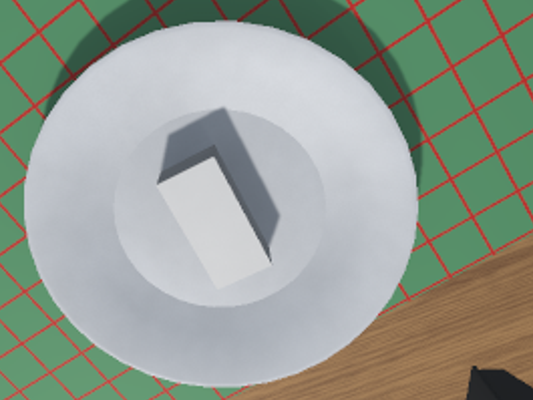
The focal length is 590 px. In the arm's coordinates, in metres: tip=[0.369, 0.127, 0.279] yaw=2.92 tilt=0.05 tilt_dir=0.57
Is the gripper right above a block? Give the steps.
Block: pixel (214, 218)
Spot straight below the gripper: (219, 125)
Error right in the picture ~ -0.002 m
Error up in the picture ~ -0.044 m
Picture right, in the arm's axes = (cos(yaw), sin(yaw)) = (cos(2.92), sin(2.92)) = (-0.976, 0.220)
Picture up, in the arm's axes = (-sin(yaw), cos(yaw)) = (-0.220, -0.976)
Move = error right * picture right + error up * picture up = -0.002 * (-0.976, 0.220) + (-0.044) * (-0.220, -0.976) = (0.012, 0.043) m
New position = tip + move = (0.369, 0.127) + (0.012, 0.043) = (0.381, 0.170) m
Distance to move = sqrt(0.012**2 + 0.043**2) = 0.045 m
Lined up (within 0.02 m)? 0.045 >= 0.02, so no
